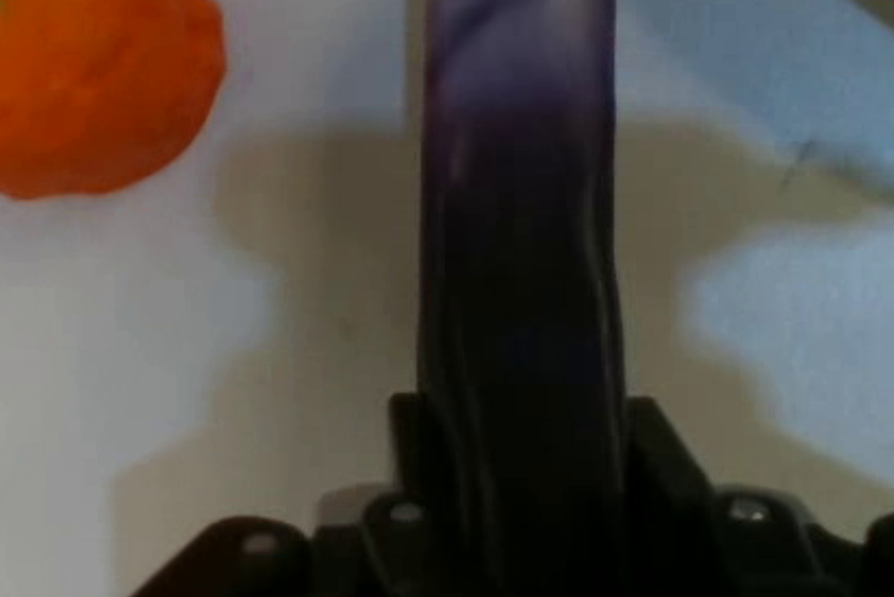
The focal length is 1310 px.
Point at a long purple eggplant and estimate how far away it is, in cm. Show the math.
Location: (521, 380)
Edges: (424, 219), (610, 215)
Apparent size = sqrt((610 - 424)^2 + (219 - 215)^2) = 186 px
Actual size ≈ 2.3 cm
Depth = focal length * actual size / apparent size = 1310 * 2.3 / 186 = 16.2 cm
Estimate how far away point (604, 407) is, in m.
0.16
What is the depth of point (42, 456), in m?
0.26
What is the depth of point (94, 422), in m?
0.26
